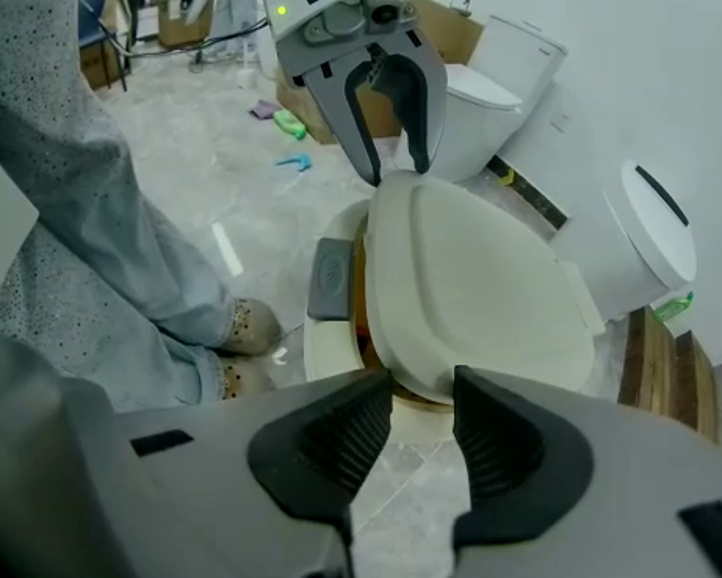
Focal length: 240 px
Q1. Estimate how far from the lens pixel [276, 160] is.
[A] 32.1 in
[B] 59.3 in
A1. A

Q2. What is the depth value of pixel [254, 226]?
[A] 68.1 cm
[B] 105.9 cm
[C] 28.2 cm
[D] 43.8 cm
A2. A

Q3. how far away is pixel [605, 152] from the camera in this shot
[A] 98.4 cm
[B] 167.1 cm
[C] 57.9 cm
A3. C

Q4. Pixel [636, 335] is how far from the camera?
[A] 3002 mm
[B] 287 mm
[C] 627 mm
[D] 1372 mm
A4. C

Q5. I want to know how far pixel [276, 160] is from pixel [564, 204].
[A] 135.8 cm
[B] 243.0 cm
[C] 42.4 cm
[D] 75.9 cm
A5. A

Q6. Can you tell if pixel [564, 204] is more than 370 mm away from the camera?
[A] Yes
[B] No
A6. A

